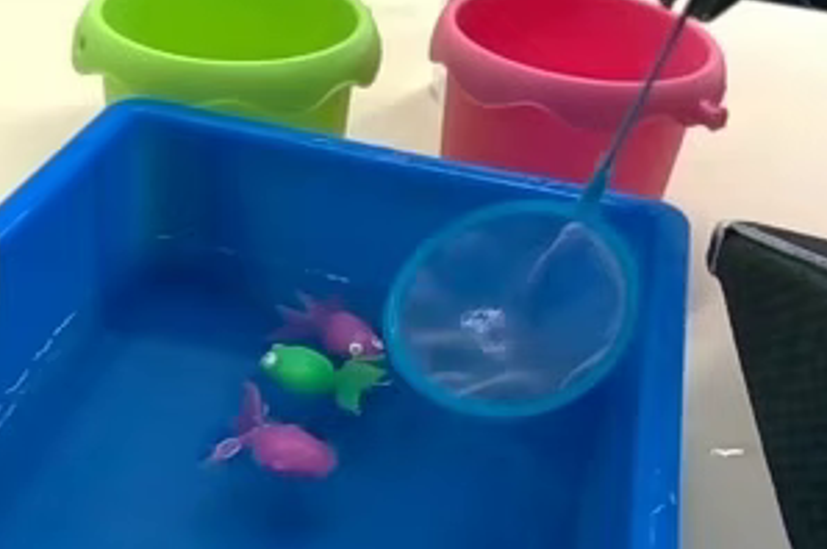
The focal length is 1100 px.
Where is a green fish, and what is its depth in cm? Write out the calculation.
Position in the image: (306, 372)
Endpoints: (263, 366), (369, 388)
Apparent span = sqrt((369 - 263)^2 + (388 - 366)^2) = 108 px
True span ≈ 3.3 cm
Depth = focal length * true span / apparent span = 1100 * 3.3 / 108 = 33.6 cm
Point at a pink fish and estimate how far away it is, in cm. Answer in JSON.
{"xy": [287, 450], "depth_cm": 30.8}
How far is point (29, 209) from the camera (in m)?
0.312
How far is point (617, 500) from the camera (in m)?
0.251
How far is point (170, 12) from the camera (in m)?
0.469
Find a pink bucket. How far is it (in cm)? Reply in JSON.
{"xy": [534, 90], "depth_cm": 37.3}
